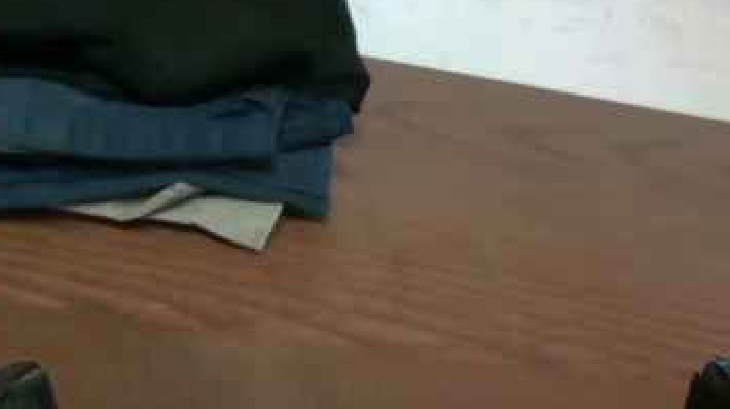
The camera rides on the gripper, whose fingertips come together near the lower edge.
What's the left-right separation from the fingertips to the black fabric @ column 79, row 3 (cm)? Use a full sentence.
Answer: Taken left-right from the claw, the black fabric @ column 79, row 3 is located 15.5 cm to the left.
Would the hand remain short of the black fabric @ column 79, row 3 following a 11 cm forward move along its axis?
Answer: yes
